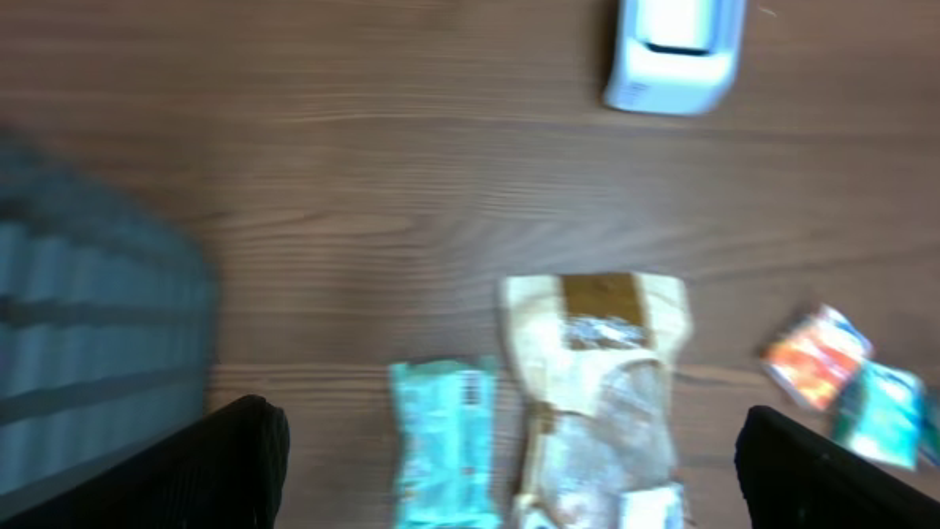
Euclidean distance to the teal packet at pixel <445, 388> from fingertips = 0.311 meters
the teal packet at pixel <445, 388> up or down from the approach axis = down
